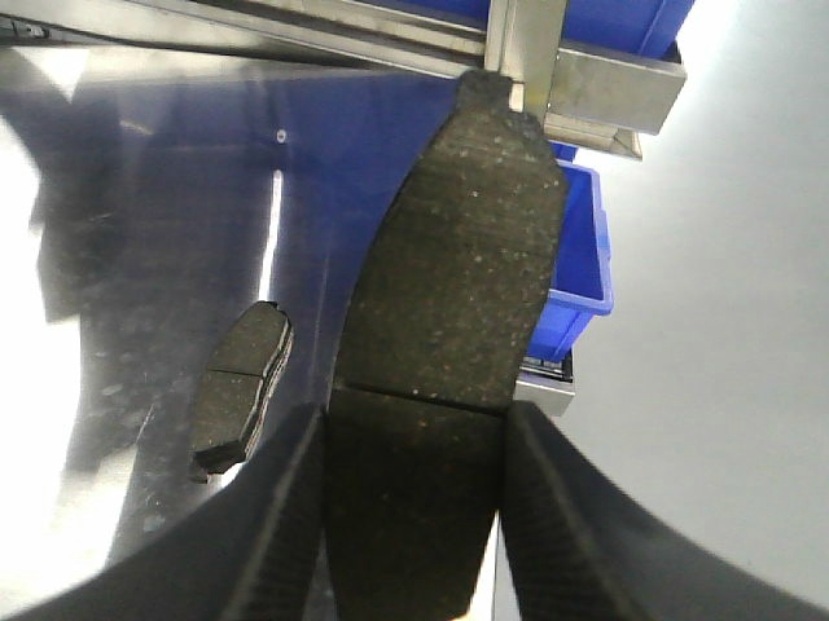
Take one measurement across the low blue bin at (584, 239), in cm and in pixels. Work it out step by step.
Real span ≈ 34.8 cm
Edges: (565, 355), (596, 173)
Span in the image = √((596 - 565)² + (355 - 173)²) = 185 px
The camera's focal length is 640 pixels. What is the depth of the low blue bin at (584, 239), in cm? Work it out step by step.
Depth = focal length × real span / span in the image = 640 × 34.8 / 185 = 120.4 cm
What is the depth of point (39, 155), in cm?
49.2
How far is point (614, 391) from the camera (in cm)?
140.8
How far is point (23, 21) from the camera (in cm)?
64.3
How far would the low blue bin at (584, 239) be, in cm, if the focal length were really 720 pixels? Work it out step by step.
Depth = focal length × real span / span in the image = 720 × 34.8 / 185 = 135.4 cm
